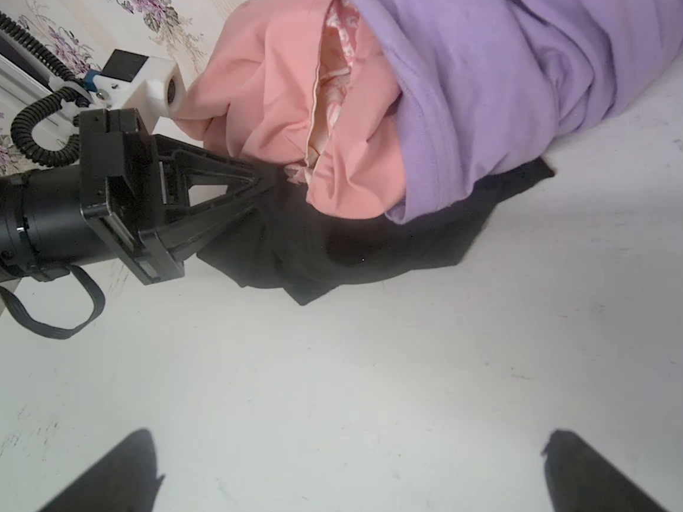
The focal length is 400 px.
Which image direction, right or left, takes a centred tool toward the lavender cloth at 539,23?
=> right
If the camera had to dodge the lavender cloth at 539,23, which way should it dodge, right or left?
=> left
